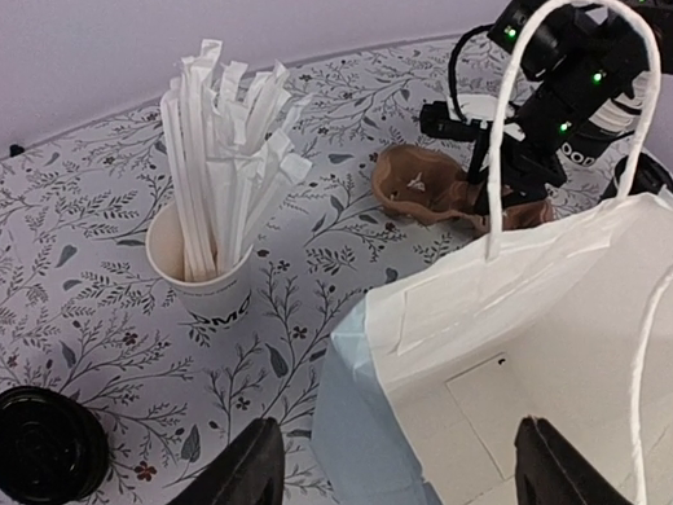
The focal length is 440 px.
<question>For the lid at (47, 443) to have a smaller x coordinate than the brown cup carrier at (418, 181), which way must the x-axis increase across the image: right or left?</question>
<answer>right</answer>
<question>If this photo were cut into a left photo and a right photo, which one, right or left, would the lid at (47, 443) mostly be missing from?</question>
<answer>right</answer>
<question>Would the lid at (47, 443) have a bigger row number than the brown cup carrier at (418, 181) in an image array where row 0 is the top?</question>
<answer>yes</answer>
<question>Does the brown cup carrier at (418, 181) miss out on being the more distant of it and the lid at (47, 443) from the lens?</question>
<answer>no</answer>
